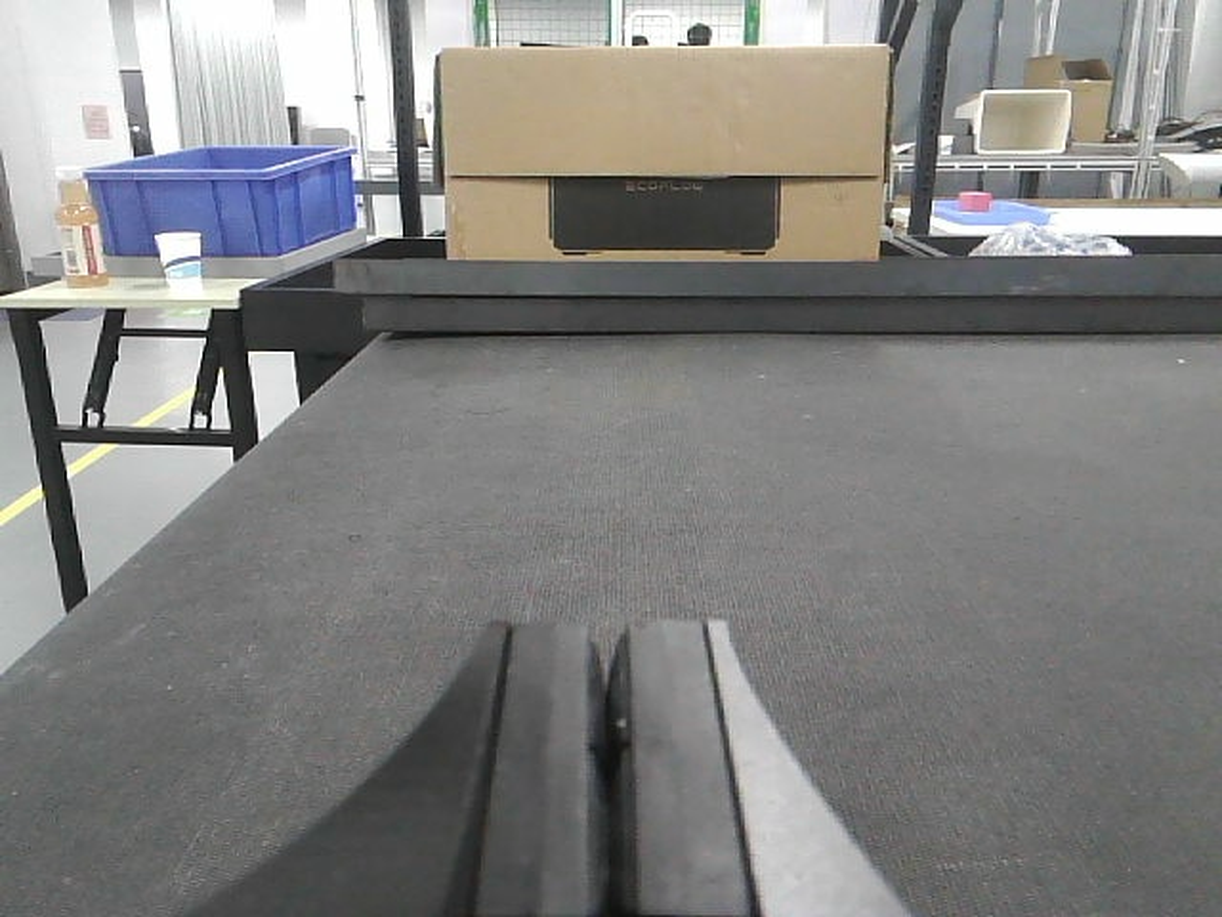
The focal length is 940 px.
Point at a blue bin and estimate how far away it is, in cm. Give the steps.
Location: (214, 197)
Edge pixels: (95, 209), (353, 197)
Apparent span = √((353 - 95)² + (209 - 197)²) = 258 px
True span ≈ 44.9 cm
Distance from the camera = focal length · true span / apparent span = 940 · 44.9 / 258 = 163.6 cm
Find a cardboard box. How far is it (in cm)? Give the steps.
Location: (663, 153)
Edge pixels: (442, 153), (884, 153)
Apparent span = 884 - 442 = 442 px
True span ≈ 46.5 cm
Distance from the camera = focal length · true span / apparent span = 940 · 46.5 / 442 = 98.9 cm
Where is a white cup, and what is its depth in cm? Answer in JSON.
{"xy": [178, 258], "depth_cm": 151.0}
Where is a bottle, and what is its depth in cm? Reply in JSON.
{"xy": [79, 226], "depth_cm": 152.5}
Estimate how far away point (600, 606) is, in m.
0.45
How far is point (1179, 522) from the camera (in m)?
0.52
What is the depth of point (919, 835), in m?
0.31
